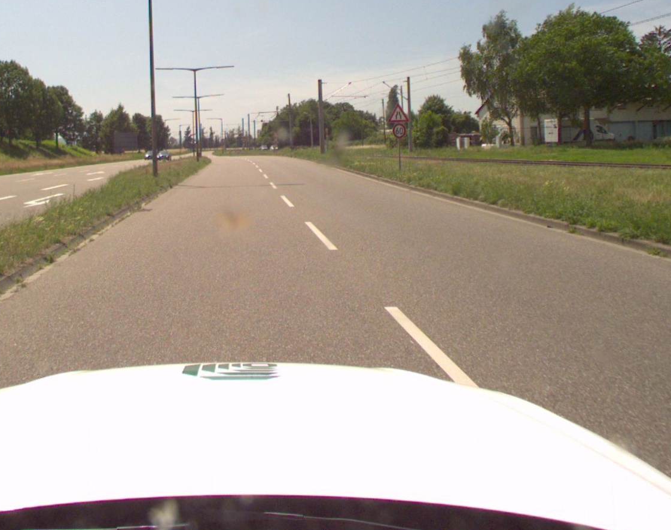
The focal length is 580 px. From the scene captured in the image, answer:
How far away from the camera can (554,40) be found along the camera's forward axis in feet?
160

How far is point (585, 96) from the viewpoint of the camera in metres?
50.3

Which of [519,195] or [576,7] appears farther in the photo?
[576,7]

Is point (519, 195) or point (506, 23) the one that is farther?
point (506, 23)

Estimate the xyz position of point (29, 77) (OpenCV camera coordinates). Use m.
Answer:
(-36.41, -21.46, 61.34)

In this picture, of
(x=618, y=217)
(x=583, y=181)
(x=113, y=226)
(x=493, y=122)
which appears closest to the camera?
(x=618, y=217)

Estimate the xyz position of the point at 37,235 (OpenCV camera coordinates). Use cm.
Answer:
(-446, -36, 812)

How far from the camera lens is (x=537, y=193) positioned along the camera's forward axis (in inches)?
521

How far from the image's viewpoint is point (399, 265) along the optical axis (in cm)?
750

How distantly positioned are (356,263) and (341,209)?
5.93 metres

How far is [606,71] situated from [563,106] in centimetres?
900

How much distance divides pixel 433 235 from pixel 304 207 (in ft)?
15.1

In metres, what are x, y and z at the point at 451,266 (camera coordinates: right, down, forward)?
(1.31, -0.04, 7.49)

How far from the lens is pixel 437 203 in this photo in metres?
14.4

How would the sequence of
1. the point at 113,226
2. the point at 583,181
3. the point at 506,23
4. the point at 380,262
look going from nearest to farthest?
the point at 380,262 → the point at 113,226 → the point at 583,181 → the point at 506,23

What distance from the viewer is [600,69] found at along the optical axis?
48.6 metres

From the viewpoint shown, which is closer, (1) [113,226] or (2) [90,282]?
(2) [90,282]

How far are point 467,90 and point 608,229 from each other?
50199 mm

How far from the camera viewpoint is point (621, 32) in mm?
45577

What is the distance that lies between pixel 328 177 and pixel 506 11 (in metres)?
37.5

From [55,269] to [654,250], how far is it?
25.3ft

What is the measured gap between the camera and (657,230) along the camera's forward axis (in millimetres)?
8756

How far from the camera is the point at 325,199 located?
50.8 ft
